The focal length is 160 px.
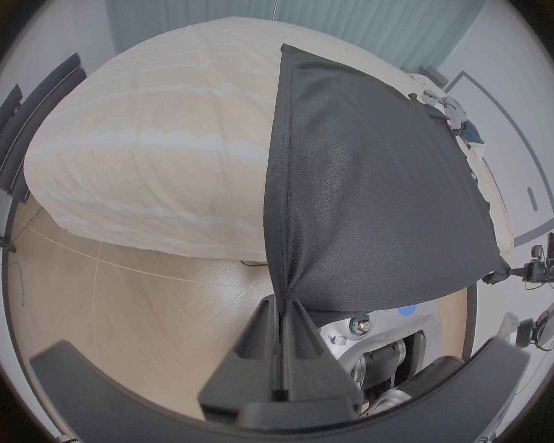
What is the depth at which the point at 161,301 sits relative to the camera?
1.288ft

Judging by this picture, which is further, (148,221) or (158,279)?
(158,279)

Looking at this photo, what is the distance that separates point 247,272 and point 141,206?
409mm

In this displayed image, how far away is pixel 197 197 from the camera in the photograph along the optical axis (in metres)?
0.115

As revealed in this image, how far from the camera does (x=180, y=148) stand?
0.103 m

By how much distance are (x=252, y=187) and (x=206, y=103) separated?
107 mm

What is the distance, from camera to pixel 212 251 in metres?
0.210

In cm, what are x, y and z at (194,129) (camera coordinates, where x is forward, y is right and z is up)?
(11.0, -6.9, 7.7)

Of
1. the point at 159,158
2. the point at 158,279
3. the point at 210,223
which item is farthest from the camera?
the point at 158,279

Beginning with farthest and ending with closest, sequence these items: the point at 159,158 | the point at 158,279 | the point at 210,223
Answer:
the point at 158,279, the point at 210,223, the point at 159,158

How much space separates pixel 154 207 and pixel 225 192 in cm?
7.5

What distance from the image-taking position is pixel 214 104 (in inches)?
4.94

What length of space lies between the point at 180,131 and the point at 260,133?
0.068 meters

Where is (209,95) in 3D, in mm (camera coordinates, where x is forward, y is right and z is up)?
(130, -73, 134)

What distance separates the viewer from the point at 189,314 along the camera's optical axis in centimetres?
41.5

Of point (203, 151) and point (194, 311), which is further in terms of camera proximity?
point (194, 311)

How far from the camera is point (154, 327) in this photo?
14.22 inches

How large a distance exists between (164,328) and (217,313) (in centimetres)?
18.8

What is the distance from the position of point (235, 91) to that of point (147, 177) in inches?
5.29

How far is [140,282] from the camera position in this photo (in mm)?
391

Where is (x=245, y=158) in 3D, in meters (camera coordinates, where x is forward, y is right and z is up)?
(0.113, -0.024, 0.048)

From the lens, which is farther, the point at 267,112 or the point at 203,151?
the point at 267,112

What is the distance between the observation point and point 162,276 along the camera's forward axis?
421 millimetres
